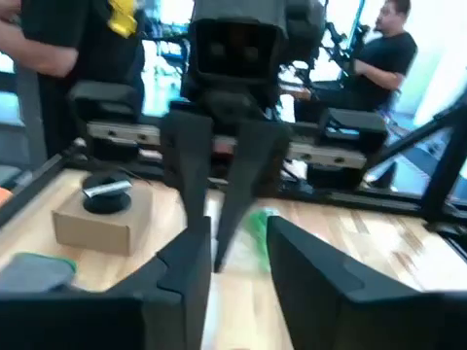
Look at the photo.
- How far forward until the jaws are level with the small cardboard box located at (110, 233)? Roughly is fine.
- 27 centimeters
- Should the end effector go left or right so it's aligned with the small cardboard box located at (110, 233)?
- left
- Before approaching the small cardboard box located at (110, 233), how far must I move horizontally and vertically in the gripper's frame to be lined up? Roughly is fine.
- left: 15 centimeters, down: 16 centimeters
